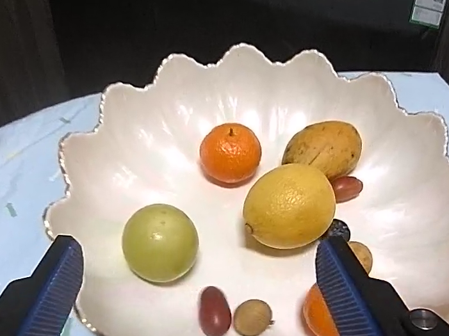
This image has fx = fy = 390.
**Question:** Which side of the mango, left or right from the camera's view, can a gripper come in from sideways with no risk of bumping the tangerine at (231, 153)?
**Answer:** right

**Question:** Nudge the green round fruit at (160, 243) a little leftward in the picture: are the mango and the green round fruit at (160, 243) then further apart or closer together?
**Answer:** further apart

**Question:** A mislabeled point sits on the lemon although it was supposed to mark the green round fruit at (160, 243). Is the mistake an offset to the right or left?
**Answer:** right

**Question:** If one arm comes in from the left edge of the photo and another from the right, which arm is nearer to the white scalloped bowl at (108, 113), left or right?
**Answer:** left

